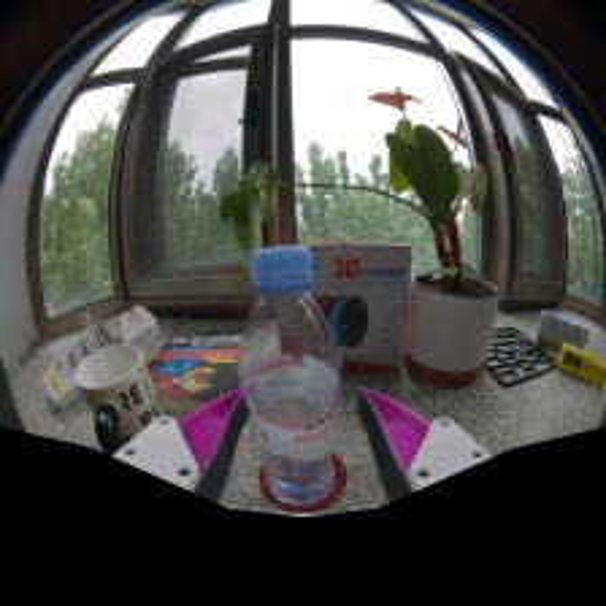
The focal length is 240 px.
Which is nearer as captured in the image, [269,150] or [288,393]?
[288,393]

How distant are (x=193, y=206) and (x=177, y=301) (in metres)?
0.305

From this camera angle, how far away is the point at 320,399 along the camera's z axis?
11.8cm

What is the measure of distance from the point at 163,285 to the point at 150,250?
16.3 cm

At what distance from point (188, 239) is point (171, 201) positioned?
0.151m

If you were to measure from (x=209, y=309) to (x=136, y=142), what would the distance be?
690mm

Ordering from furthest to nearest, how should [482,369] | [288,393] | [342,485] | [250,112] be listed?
[250,112] → [482,369] → [342,485] → [288,393]

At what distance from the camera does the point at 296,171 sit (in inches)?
24.23

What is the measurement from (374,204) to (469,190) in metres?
0.361

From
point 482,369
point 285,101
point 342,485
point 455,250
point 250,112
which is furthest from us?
point 285,101

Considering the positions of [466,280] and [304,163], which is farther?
[304,163]

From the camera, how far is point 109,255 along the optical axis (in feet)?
2.202

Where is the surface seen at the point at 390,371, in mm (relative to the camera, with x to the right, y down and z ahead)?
(150, 120, 375)

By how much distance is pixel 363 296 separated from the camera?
34.6 centimetres

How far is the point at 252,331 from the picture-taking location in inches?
4.79

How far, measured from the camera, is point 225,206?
10.86 inches

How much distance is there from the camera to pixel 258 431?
0.420 ft

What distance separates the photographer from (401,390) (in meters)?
0.321

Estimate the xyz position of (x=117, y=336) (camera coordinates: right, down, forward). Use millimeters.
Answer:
(-338, 63, 326)

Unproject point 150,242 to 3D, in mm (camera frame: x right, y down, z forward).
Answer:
(-534, -209, 679)

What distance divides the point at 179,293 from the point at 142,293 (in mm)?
169

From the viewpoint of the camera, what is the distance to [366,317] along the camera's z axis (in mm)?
355
